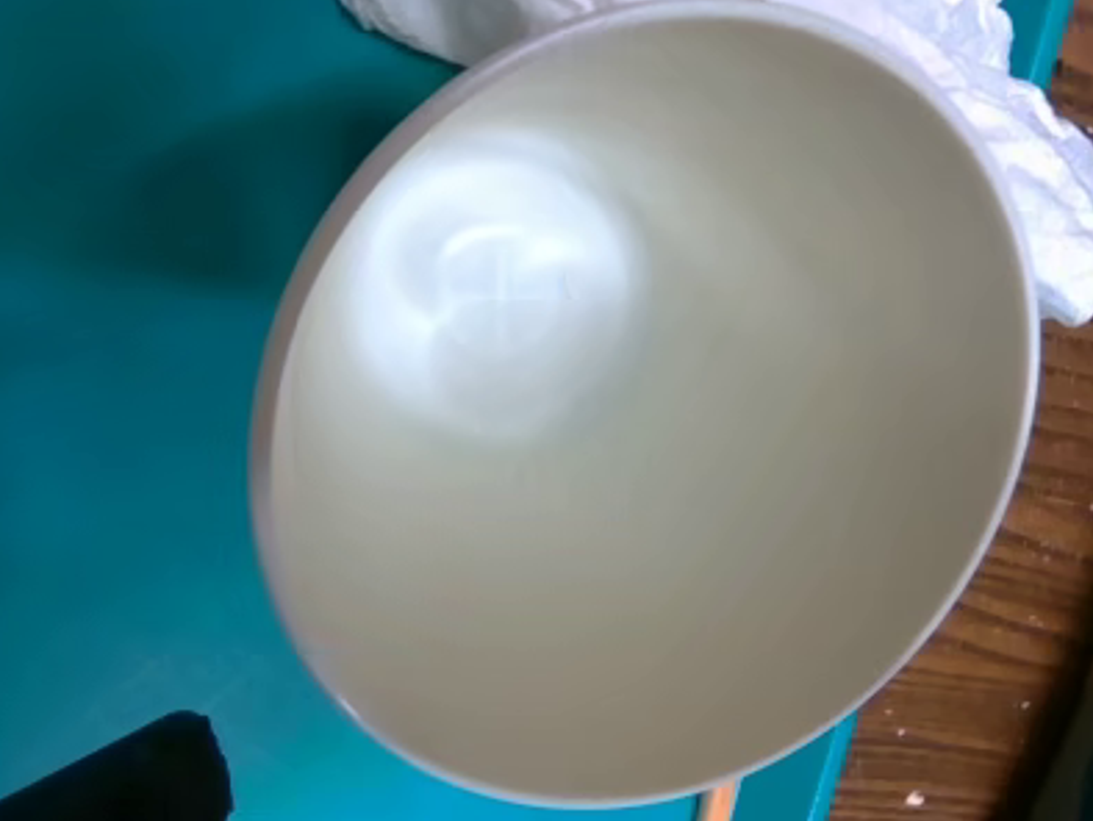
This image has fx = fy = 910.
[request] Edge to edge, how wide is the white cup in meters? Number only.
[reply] 0.073
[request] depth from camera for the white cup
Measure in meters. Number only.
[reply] 0.133
